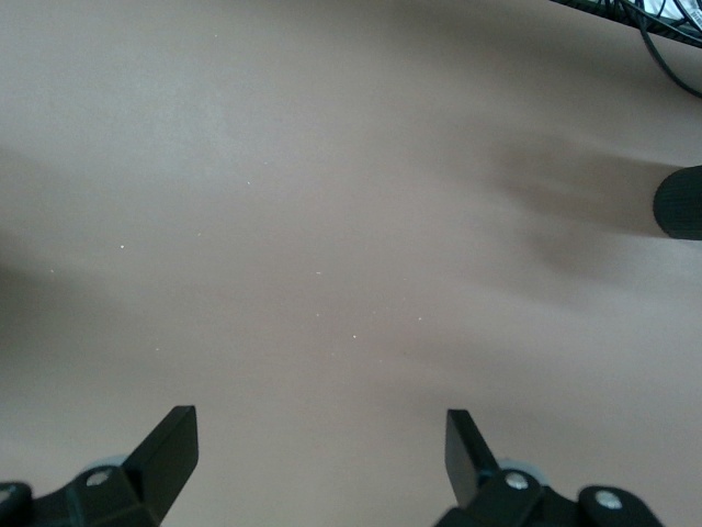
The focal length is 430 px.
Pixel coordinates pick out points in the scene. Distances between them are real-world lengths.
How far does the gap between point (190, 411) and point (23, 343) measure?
0.588m

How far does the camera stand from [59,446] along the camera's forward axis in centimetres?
59.7

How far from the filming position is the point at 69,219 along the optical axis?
0.559 metres

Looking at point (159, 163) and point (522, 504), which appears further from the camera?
point (159, 163)

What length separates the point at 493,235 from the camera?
0.566 m

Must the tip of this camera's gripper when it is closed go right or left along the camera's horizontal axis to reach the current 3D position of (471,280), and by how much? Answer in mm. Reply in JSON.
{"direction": "right", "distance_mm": 169}

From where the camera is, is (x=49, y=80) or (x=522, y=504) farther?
(x=49, y=80)

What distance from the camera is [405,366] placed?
23.08 inches

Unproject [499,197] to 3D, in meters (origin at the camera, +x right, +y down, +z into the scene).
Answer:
(0.193, -0.090, 0.560)

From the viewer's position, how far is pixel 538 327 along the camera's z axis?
0.581 metres

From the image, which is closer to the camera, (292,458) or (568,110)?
(568,110)

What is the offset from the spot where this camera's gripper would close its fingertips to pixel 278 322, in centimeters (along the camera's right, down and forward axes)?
(-9.2, 1.8, 41.4)

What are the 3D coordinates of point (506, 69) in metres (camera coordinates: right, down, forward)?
(0.196, -0.251, 0.541)

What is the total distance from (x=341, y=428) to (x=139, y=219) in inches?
15.62

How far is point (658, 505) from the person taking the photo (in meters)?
0.613

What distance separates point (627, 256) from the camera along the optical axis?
570mm

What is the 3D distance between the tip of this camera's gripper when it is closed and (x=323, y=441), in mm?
476

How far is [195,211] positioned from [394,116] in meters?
0.288

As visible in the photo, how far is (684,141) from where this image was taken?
0.553 meters

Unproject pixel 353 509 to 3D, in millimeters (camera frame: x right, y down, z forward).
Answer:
(0, 355, 612)

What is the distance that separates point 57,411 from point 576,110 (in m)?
0.816

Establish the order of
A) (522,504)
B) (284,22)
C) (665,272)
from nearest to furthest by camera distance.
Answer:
(522,504)
(284,22)
(665,272)

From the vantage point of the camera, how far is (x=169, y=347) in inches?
22.88

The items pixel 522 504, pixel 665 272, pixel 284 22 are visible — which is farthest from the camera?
pixel 665 272

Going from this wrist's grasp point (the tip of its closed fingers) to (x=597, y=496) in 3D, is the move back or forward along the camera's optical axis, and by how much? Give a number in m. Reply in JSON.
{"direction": "back", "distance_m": 0.067}

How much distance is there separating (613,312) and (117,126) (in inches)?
27.86

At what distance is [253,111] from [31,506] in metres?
0.514
